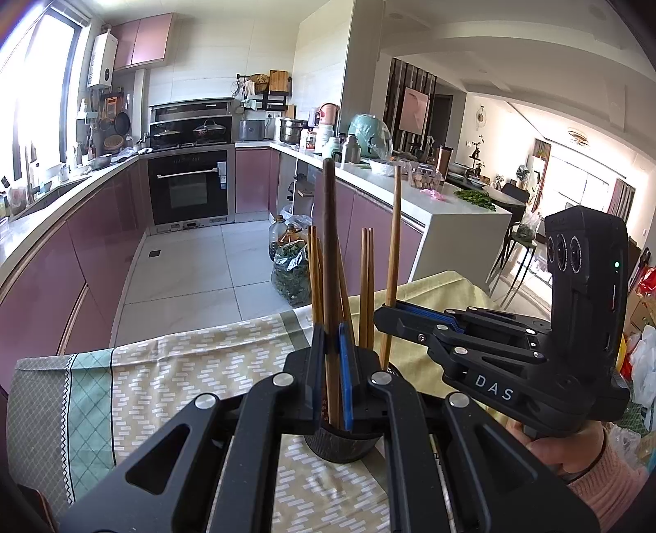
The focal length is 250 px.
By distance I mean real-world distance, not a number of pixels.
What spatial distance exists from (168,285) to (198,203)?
0.949 m

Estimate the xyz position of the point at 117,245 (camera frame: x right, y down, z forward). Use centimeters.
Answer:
(-138.1, -13.2, 120.5)

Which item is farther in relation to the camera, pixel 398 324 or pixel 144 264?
pixel 144 264

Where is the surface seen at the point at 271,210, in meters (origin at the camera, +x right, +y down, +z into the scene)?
(-0.571, -0.541, 2.396)

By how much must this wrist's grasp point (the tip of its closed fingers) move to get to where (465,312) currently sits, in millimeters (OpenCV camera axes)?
(97, -1, 29)

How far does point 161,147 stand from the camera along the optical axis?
171.9 cm

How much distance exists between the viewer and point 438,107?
3463mm

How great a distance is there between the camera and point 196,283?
1.529 meters

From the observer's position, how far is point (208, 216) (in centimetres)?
219.2

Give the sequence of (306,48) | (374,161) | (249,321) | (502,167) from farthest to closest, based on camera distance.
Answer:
1. (502,167)
2. (306,48)
3. (374,161)
4. (249,321)

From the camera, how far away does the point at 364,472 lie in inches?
7.63

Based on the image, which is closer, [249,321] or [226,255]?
[249,321]

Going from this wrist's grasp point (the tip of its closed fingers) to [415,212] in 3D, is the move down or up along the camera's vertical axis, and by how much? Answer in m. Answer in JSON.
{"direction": "up", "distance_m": 0.195}

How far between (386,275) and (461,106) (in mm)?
4353

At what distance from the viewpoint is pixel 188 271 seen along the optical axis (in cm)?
162.9

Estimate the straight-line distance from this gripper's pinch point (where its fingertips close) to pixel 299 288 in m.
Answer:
1.323

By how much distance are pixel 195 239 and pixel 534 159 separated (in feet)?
24.789

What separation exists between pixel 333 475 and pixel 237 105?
2.874 m

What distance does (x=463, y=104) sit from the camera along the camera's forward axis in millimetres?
3359

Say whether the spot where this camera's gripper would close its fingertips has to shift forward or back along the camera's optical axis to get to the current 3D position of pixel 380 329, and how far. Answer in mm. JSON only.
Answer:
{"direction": "forward", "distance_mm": 36}

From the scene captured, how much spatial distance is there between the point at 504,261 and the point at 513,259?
94.1 centimetres

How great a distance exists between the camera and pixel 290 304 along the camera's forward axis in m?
1.487

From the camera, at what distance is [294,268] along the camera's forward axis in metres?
1.383

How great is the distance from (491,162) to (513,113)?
58.83 inches

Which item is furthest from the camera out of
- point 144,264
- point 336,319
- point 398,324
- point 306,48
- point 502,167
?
point 502,167

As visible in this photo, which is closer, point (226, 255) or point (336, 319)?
point (336, 319)

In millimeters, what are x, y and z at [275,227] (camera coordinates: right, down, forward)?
(-388, -270, 1755)
